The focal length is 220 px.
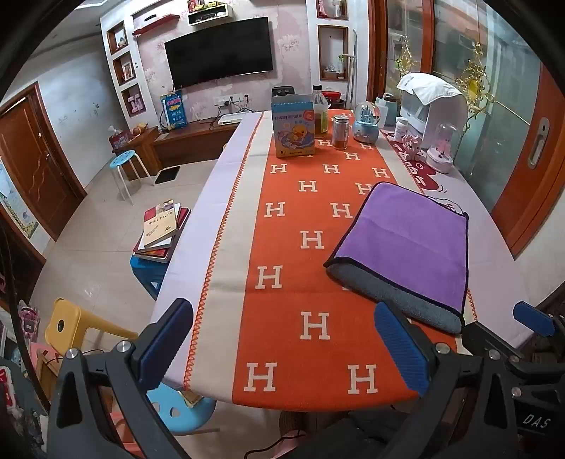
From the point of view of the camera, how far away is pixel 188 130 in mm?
2003

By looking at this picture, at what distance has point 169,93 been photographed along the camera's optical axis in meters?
1.831

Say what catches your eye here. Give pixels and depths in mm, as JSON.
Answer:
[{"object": "white appliance", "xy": [431, 109], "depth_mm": 522}, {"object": "jar", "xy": [341, 131], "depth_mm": 609}, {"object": "snow globe", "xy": [367, 122], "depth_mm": 643}, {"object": "purple towel", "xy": [406, 235], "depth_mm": 408}, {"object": "bottle", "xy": [320, 111], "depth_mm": 643}, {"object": "duck-print box", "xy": [293, 129], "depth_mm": 571}]

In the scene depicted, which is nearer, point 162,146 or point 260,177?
point 260,177

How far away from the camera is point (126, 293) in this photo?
120.7 centimetres

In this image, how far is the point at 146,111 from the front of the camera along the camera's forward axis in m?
1.899

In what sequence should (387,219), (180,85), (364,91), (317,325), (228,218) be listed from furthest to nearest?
(180,85) → (364,91) → (228,218) → (387,219) → (317,325)

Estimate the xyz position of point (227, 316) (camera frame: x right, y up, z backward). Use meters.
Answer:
(-0.090, -0.129, -0.337)

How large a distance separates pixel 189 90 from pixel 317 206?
93.64 inches

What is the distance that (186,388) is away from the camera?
26.1 cm

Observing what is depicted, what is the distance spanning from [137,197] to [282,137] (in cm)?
203.3

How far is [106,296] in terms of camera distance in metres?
1.190

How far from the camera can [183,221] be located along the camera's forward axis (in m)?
0.792

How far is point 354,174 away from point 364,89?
1627 millimetres

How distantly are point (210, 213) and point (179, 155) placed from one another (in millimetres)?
2079

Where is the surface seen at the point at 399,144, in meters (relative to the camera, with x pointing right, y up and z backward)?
(0.457, 0.367, -0.692)

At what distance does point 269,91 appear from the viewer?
6.288 ft

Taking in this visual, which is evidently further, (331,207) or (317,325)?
(331,207)
